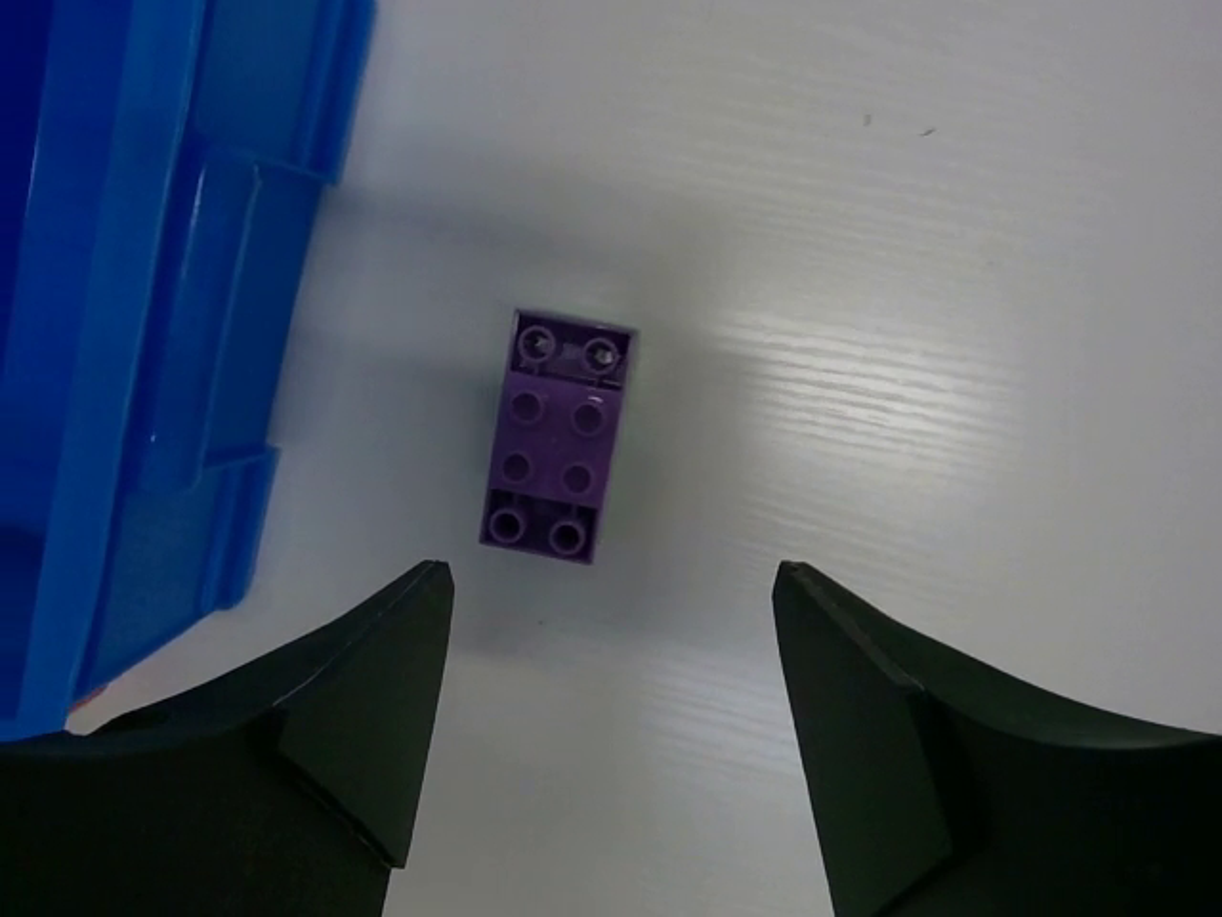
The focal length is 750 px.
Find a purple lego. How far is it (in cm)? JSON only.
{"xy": [566, 373], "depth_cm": 19.4}
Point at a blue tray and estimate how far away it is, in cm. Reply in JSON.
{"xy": [180, 128], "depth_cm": 13.3}
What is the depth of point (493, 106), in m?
0.206
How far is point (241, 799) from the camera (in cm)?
6.5
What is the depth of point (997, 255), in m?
0.207
